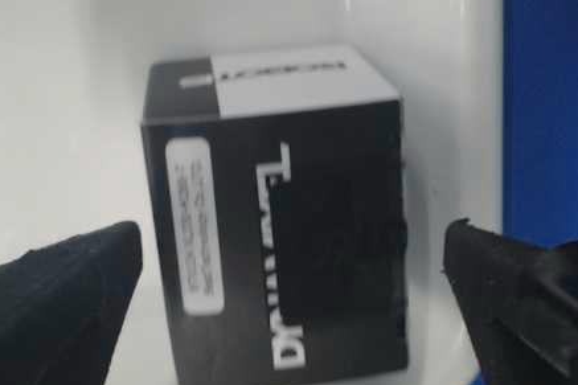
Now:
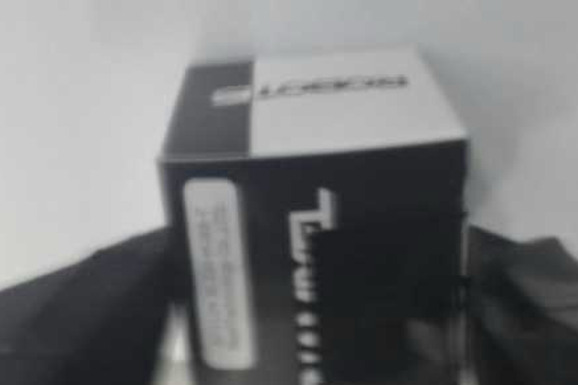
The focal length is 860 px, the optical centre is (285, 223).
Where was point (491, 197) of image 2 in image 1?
out of view
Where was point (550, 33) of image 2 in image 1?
out of view
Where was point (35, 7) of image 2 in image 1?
out of view
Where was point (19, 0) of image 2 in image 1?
out of view
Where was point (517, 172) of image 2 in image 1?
out of view
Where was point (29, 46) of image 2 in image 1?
out of view
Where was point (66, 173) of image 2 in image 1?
out of view
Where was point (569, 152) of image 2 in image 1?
out of view
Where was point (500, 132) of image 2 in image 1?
out of view
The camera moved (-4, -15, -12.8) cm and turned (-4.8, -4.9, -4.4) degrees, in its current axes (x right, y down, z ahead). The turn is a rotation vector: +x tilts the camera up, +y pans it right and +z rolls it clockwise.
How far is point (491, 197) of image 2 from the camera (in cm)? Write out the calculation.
Same point in image 1: out of view, so can't triangulate
Depth ~ 19.1 cm
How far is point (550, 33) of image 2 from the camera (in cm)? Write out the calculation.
Same point in image 1: out of view, so can't triangulate
Depth ~ 17.4 cm
